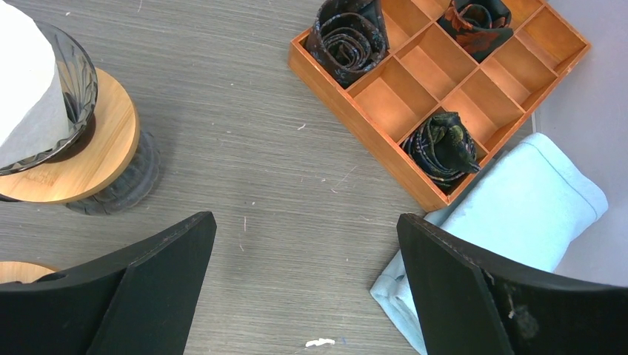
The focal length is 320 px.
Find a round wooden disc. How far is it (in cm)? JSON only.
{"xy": [66, 180], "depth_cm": 24.0}
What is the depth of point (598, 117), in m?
0.425
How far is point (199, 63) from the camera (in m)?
0.397
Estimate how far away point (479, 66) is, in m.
0.404
